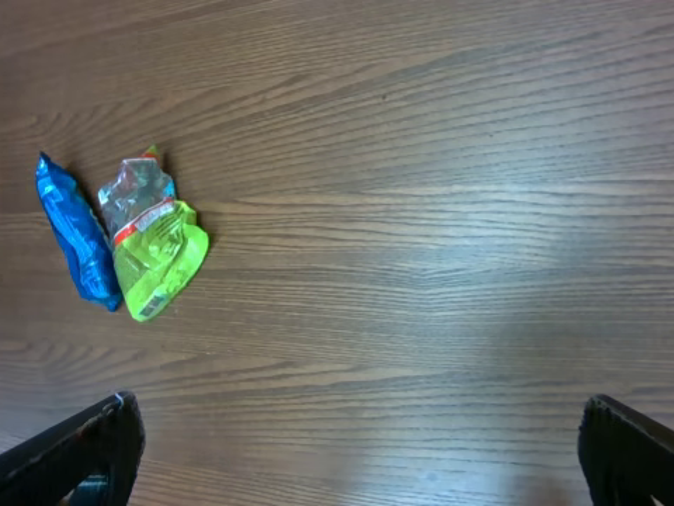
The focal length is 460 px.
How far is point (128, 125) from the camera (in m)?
0.523
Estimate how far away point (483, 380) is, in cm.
39.3
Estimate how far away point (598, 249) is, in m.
0.366
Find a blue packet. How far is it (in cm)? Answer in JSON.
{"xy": [83, 241], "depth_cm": 49.1}
